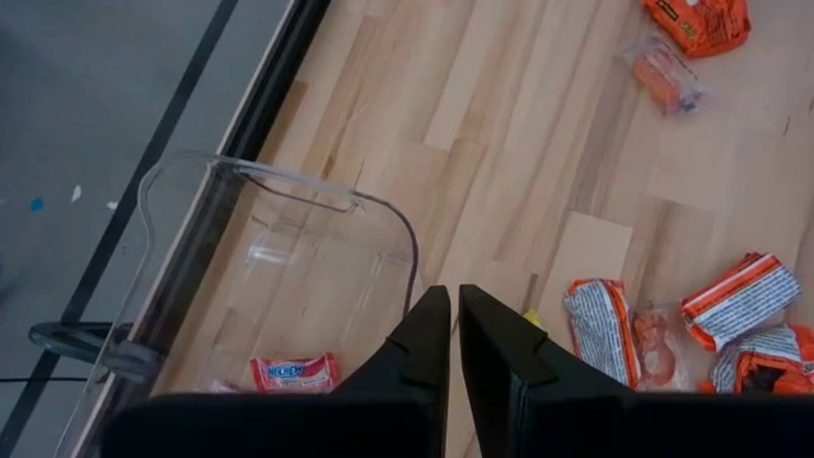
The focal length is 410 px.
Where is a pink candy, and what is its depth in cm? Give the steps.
Position in the image: (295, 373)
Endpoints: (252, 377), (336, 371)
Size in the image = sqrt((336 - 252)**2 + (377 - 371)**2) = 84 px
True size ~ 6.1 cm
Distance = focal length * true size / size in the image = 410 * 6.1 / 84 = 29.8 cm
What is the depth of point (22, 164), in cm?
156.8
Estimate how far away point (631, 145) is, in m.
0.290
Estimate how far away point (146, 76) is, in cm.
155.2
